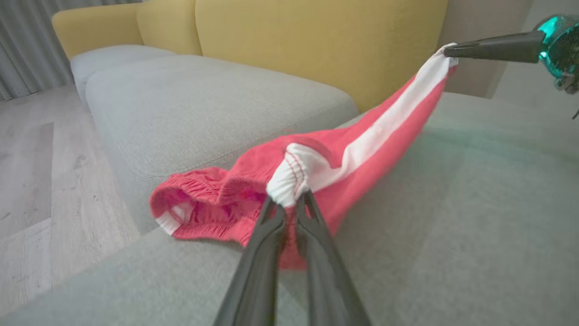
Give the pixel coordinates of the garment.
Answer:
(362, 149)

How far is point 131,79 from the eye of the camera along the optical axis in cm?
69.3

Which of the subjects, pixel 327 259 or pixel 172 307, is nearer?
pixel 327 259

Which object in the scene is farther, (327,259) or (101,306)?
(101,306)

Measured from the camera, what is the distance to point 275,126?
0.44 metres

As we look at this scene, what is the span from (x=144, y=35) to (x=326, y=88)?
6.683 feet

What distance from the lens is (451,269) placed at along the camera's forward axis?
5.72 inches

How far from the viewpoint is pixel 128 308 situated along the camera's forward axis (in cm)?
14.1

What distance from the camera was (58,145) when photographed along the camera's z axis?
113.3cm

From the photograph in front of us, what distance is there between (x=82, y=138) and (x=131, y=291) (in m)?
1.49

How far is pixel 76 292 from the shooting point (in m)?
0.16

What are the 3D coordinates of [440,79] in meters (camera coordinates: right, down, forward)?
(0.166, -0.105, 0.239)

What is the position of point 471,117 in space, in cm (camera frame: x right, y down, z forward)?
(29.8, -9.3, 35.4)

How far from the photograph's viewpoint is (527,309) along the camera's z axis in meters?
0.12

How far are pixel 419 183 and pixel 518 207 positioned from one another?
80 mm

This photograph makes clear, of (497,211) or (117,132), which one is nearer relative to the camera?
(497,211)

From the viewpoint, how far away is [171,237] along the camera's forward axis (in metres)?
0.20

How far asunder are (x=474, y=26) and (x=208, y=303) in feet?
2.99
